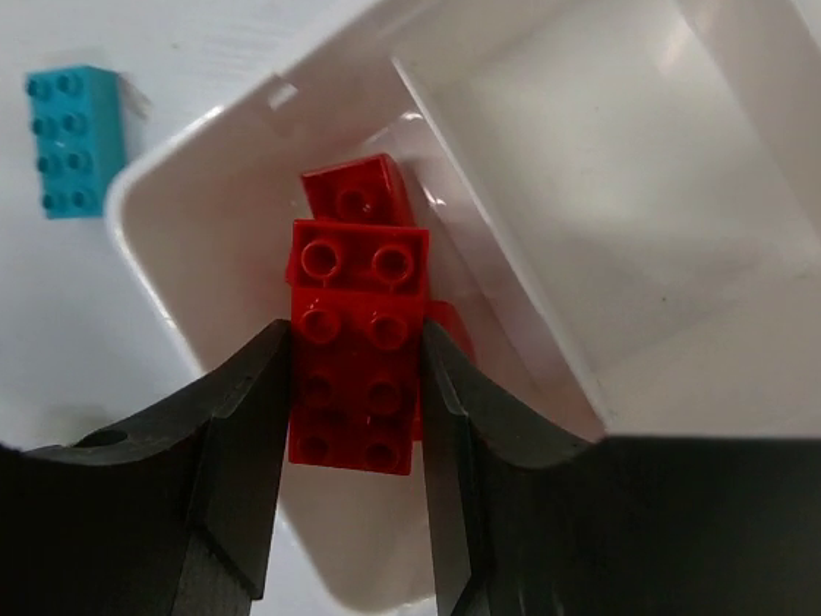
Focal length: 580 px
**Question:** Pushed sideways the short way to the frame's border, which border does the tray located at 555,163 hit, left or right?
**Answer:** Right

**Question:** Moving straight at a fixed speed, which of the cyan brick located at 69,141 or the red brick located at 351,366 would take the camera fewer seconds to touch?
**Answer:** The red brick

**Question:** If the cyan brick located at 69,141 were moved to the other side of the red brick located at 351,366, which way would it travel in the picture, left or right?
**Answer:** Right

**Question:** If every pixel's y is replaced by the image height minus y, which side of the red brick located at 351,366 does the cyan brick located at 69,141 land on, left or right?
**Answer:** Left

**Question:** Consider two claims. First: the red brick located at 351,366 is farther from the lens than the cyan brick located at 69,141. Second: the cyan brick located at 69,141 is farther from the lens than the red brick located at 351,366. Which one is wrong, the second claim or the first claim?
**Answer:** The first claim

